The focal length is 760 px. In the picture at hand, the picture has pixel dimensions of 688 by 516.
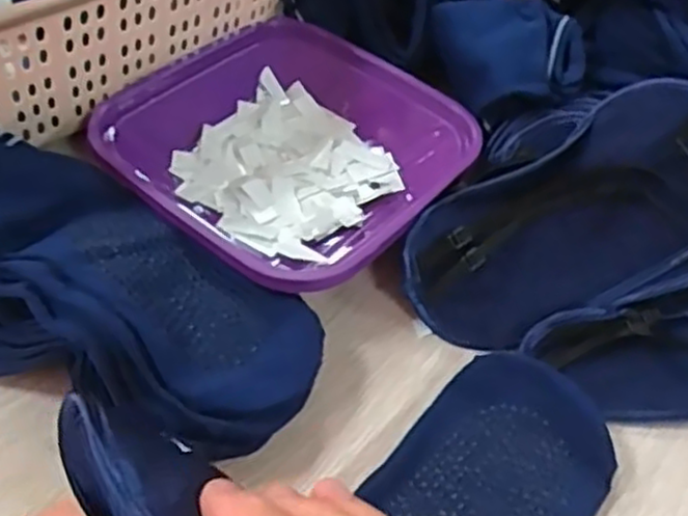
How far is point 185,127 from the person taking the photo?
0.485 m

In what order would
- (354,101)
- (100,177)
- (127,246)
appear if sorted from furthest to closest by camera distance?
(354,101) > (100,177) > (127,246)

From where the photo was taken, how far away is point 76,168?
1.364ft

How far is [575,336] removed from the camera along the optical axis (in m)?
0.390

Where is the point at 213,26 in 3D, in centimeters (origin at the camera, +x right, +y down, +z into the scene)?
(-8.6, -15.2, 49.5)

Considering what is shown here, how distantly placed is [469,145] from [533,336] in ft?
0.392

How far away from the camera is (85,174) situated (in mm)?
413

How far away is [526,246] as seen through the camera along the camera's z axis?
400 millimetres

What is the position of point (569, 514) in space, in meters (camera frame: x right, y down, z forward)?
(0.100, 0.113, 0.342)

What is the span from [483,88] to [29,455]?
0.313m

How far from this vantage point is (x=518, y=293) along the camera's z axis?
15.67 inches

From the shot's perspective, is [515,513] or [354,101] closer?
[515,513]

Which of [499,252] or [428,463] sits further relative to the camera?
[499,252]

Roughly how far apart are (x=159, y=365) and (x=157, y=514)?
146mm

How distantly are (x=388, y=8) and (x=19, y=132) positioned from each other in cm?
26.5

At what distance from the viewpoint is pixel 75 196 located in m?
0.394

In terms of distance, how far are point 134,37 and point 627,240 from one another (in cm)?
30.2

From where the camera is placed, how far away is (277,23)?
0.529 meters

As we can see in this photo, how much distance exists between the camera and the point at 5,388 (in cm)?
36.7

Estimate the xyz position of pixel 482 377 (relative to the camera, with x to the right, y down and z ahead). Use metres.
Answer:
(0.068, 0.058, 0.379)

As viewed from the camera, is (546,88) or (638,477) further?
(546,88)

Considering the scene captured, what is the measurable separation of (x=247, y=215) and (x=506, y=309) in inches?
6.22

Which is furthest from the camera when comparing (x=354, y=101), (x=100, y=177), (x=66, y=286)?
(x=354, y=101)
